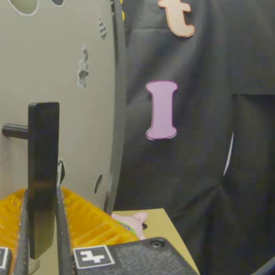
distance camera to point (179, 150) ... 48.7in.
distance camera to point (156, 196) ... 50.7in.
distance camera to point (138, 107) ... 44.6in.
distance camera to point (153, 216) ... 40.4in.
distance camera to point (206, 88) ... 46.6in.
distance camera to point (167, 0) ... 40.5in.
